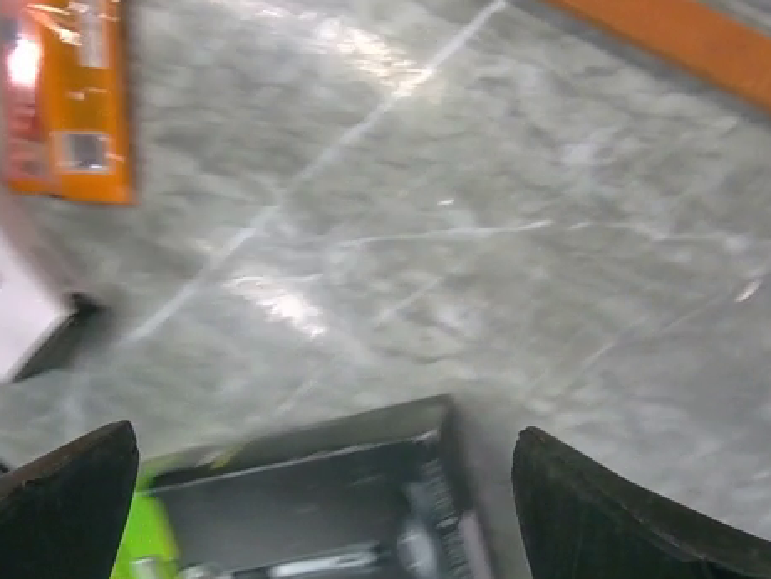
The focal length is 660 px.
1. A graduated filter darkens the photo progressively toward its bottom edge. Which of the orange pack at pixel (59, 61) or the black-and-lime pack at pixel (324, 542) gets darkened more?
the black-and-lime pack
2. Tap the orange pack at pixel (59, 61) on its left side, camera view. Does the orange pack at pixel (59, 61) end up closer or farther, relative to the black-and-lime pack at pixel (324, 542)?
closer
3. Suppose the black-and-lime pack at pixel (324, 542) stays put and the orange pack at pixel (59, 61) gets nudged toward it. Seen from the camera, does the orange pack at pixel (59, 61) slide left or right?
right
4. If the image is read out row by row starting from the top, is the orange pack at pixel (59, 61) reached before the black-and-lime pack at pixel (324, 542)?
yes
